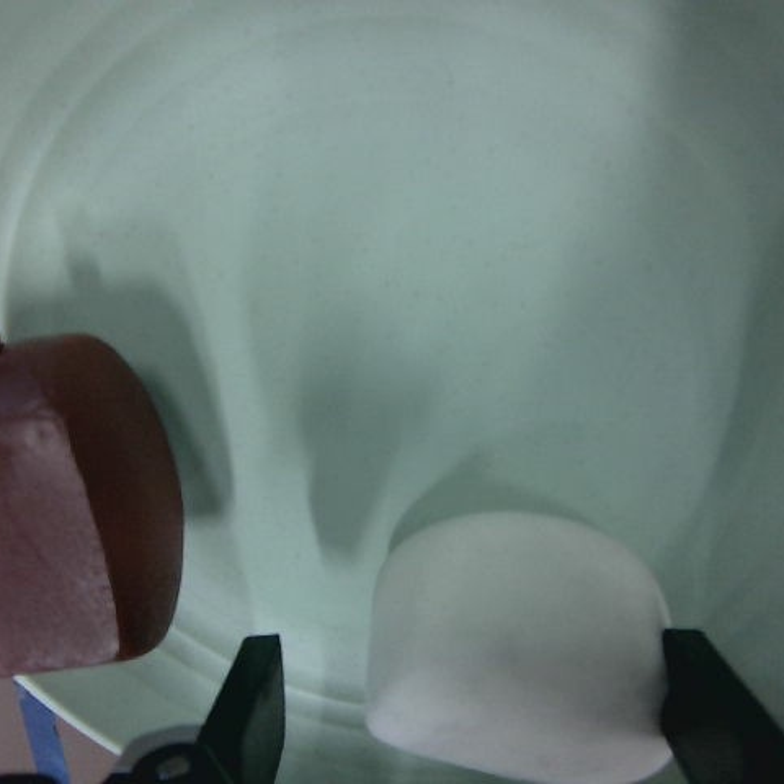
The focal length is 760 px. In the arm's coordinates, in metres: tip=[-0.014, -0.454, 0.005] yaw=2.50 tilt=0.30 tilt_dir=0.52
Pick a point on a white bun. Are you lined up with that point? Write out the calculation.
White bun: at (510, 644)
Spot straight below the gripper: (466, 666)
Offset right in the picture: about 0.008 m
Offset up in the picture: about 0.021 m
Picture right, in the arm's axes = (cos(yaw), sin(yaw)) = (cos(2.50), sin(2.50)) = (-0.801, 0.598)
Picture up, in the arm's axes = (-sin(yaw), cos(yaw)) = (-0.598, -0.801)
Move = offset right * picture right + offset up * picture up = 0.008 * (-0.801, 0.598) + 0.021 * (-0.598, -0.801) = (-0.019, -0.012) m
New position = tip + move = (-0.014, -0.454) + (-0.019, -0.012) = (-0.033, -0.466) m
Distance to move = sqrt((-0.019)^2 + (-0.012)^2) = 0.022 m
Lined up (within 0.02 m)? 0.022 >= 0.02, so no
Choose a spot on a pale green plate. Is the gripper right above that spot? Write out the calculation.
Pale green plate: at (453, 245)
Spot straight below the gripper: (466, 666)
Offset right in the picture: about -0.004 m
Offset up in the picture: about 0.087 m
Picture right, in the arm's axes = (cos(yaw), sin(yaw)) = (cos(2.50), sin(2.50)) = (-0.801, 0.598)
Picture up, in the arm's axes = (-sin(yaw), cos(yaw)) = (-0.598, -0.801)
Move = offset right * picture right + offset up * picture up = -0.004 * (-0.801, 0.598) + 0.087 * (-0.598, -0.801) = (-0.049, -0.072) m
New position = tip + move = (-0.014, -0.454) + (-0.049, -0.072) = (-0.063, -0.526) m
Distance to move = sqrt((-0.049)^2 + (-0.072)^2) = 0.087 m
Lined up (within 0.02 m)? 0.087 >= 0.02, so no
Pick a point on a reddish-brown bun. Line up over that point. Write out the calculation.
Reddish-brown bun: at (36, 498)
Spot straight below the gripper: (466, 666)
Offset right in the picture: about -0.069 m
Offset up in the picture: about 0.054 m
Picture right, in the arm's axes = (cos(yaw), sin(yaw)) = (cos(2.50), sin(2.50)) = (-0.801, 0.598)
Picture up, in the arm's axes = (-sin(yaw), cos(yaw)) = (-0.598, -0.801)
Move = offset right * picture right + offset up * picture up = -0.069 * (-0.801, 0.598) + 0.054 * (-0.598, -0.801) = (0.023, -0.085) m
New position = tip + move = (-0.014, -0.454) + (0.023, -0.085) = (0.009, -0.539) m
Distance to move = sqrt(0.023^2 + (-0.085)^2) = 0.088 m
Lined up before the move (within 0.02 m)? 0.088 >= 0.02, so no
